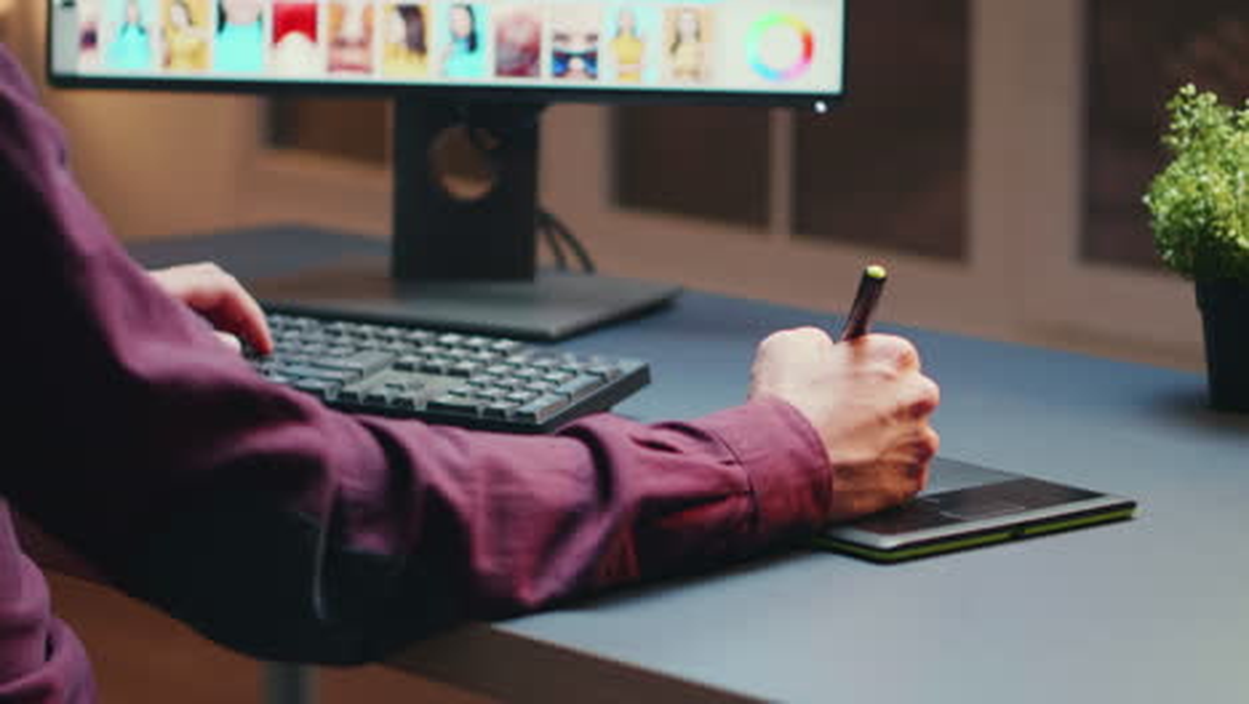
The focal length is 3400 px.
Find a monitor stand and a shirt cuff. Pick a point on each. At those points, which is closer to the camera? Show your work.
Monitor stand: at (468, 238), depth ≈ 240.5 cm
Shirt cuff: at (777, 465), depth ≈ 173.9 cm
Compare the depths: 173.9 < 240.5
Answer: shirt cuff
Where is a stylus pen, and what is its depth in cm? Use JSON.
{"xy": [866, 302], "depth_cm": 182.0}
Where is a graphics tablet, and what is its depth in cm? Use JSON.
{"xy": [972, 516], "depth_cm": 178.0}
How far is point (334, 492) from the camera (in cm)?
163.4
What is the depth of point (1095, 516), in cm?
180.4
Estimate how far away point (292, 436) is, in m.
1.610
